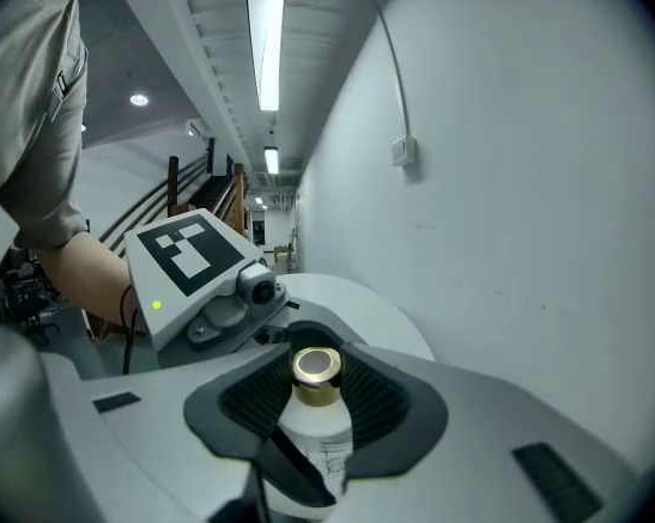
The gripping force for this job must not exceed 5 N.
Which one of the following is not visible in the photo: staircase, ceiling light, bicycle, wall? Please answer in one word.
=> Bicycle
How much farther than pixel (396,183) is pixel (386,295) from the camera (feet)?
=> 0.4 ft
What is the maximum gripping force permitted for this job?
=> 5 N
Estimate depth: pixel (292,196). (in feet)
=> 15.0 ft
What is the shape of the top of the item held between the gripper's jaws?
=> Round
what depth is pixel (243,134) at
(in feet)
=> 7.6 ft
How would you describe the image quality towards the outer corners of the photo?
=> The corners are darkened by vignetting from the wide-angle lens.
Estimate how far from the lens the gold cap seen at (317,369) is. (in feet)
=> 0.3 ft
